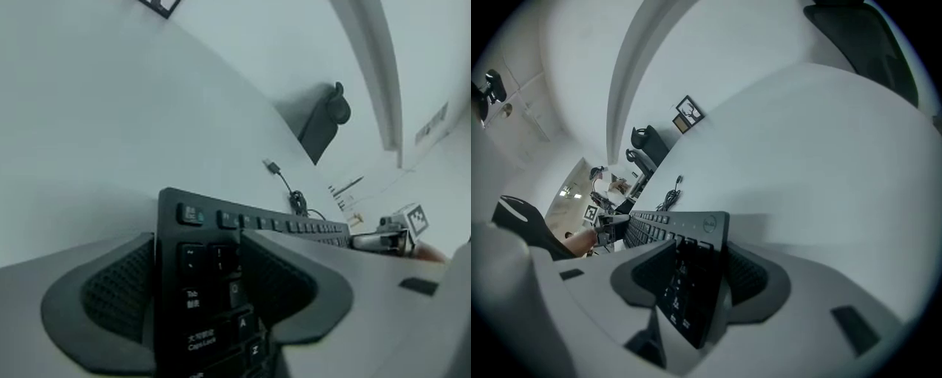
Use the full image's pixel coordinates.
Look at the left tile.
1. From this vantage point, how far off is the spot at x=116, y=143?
Somewhere near 12.3 centimeters.
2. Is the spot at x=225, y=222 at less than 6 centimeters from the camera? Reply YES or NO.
NO.
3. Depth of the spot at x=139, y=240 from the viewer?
Its depth is about 8.2 centimeters.
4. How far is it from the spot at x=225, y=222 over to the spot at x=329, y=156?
Around 182.3 centimeters, point to point.
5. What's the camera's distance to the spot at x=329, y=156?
Roughly 169.1 centimeters from the viewpoint.
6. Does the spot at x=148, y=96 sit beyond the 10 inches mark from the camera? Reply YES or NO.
NO.
